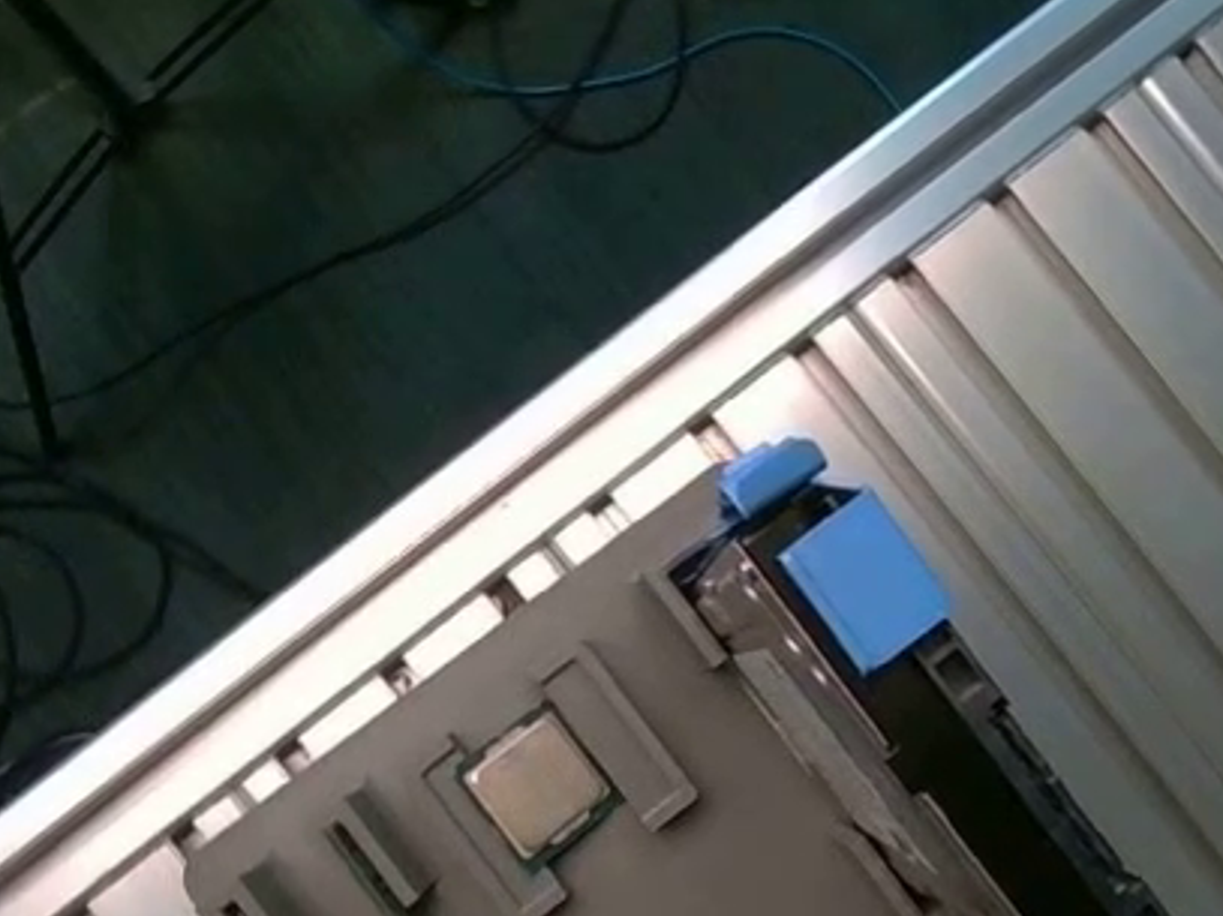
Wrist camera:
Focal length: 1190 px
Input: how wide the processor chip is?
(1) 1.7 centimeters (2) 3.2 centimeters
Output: 2
